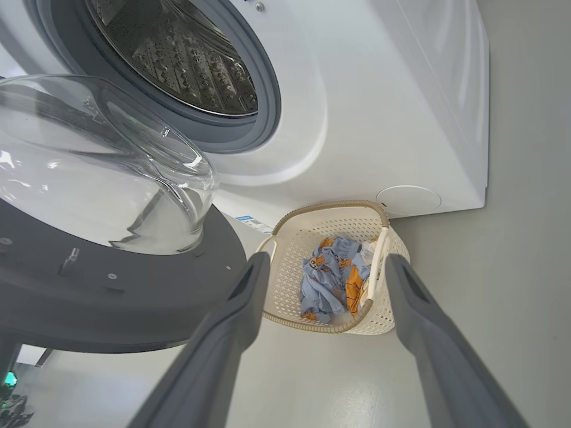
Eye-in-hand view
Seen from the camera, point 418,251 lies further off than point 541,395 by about 20.6 cm.
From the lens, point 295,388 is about 56.6 cm away.
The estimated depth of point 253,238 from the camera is 93.8 cm.
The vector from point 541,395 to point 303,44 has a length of 47.2 cm.
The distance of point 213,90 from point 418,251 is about 47.7 cm.
